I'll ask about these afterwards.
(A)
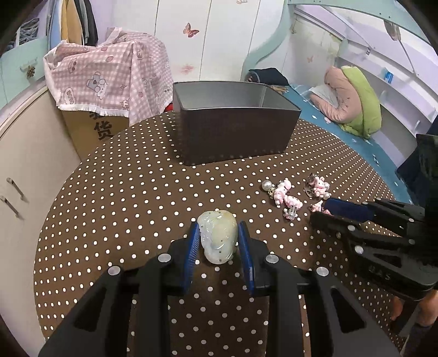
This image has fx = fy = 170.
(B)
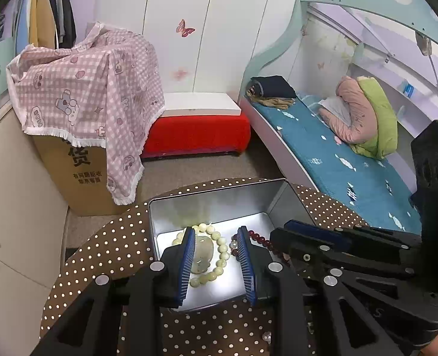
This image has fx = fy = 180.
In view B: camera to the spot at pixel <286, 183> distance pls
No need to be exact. 0.19 m
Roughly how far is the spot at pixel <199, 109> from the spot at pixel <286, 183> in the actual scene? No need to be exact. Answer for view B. 1.04 m
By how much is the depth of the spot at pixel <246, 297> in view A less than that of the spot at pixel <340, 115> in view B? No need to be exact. 1.06 m
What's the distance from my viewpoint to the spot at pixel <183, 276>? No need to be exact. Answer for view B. 0.08 m
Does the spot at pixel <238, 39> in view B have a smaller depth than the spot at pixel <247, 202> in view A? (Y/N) N
